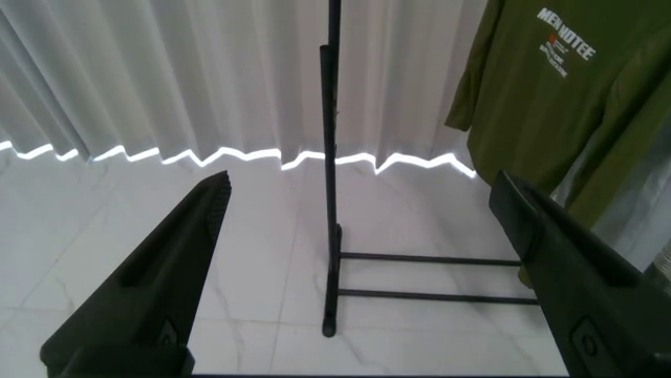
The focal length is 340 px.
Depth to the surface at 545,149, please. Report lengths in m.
0.66 metres
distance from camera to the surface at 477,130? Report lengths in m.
0.86 metres
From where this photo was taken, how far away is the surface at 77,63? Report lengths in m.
1.31 metres
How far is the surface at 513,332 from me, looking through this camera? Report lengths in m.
1.00 metres
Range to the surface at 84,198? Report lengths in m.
1.40 metres
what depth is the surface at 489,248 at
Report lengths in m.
1.23 metres
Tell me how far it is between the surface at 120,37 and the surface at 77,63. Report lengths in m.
0.23 metres
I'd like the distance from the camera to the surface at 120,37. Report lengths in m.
1.24 metres
